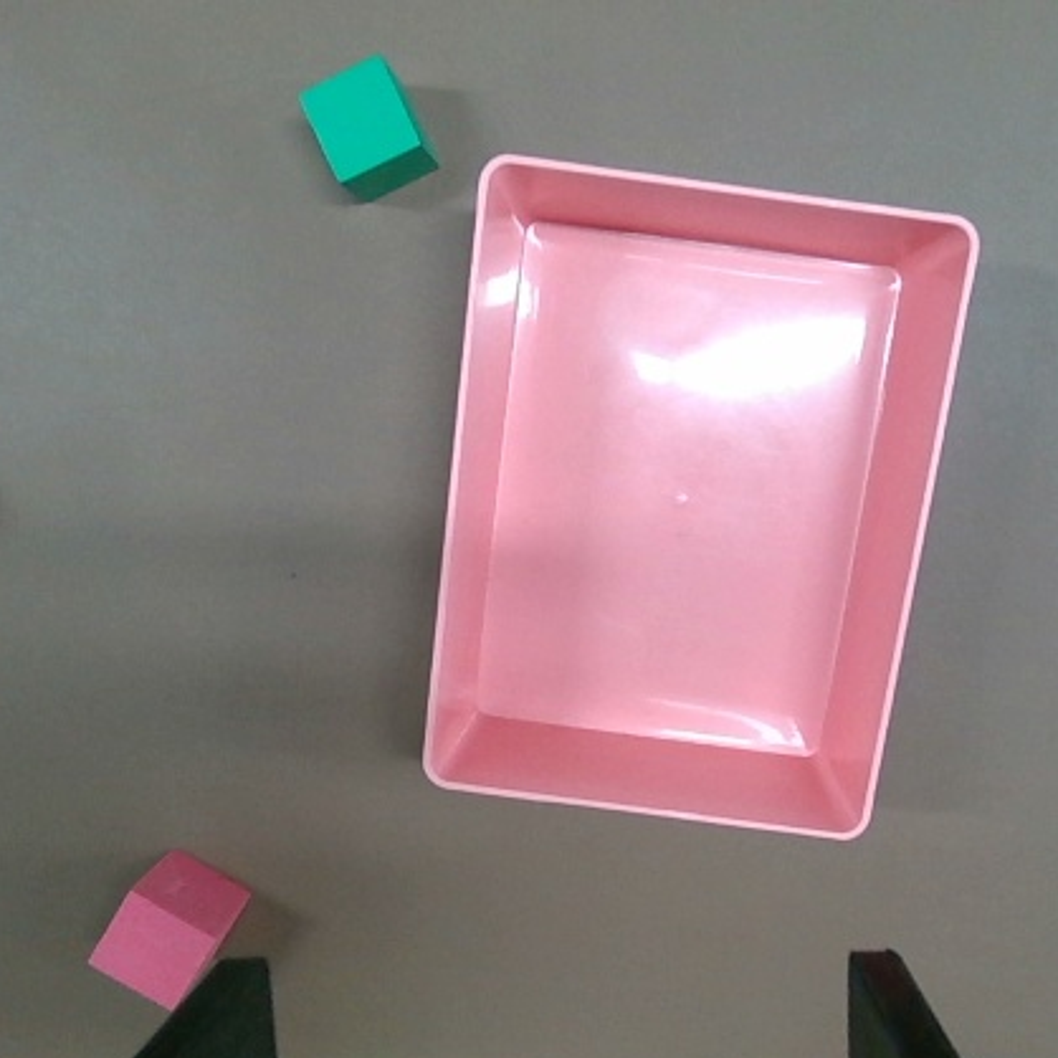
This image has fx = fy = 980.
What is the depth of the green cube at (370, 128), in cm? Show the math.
Actual size ≈ 5.2 cm
Opposite edges: (323, 153), (412, 108)
Apparent size = √((412 - 323)² + (153 - 108)²) = 100 px
Distance from the camera = focal length · actual size / apparent size = 980 · 5.2 / 100 = 51.0 cm
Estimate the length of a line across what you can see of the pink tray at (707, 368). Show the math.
Actual size ≈ 32.6 cm
Opposite edges: (648, 812), (733, 187)
Apparent size = √((733 - 648)² + (812 - 187)²) = 631 px
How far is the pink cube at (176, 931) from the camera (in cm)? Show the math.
Actual size ≈ 6.3 cm
Opposite edges: (124, 900), (213, 953)
Apparent size = √((213 - 124)² + (953 - 900)²) = 104 px
Distance from the camera = focal length · actual size / apparent size = 980 · 6.3 / 104 = 59.4 cm
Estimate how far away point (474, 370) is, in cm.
49.7
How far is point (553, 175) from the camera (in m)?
0.48
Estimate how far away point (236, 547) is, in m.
0.61
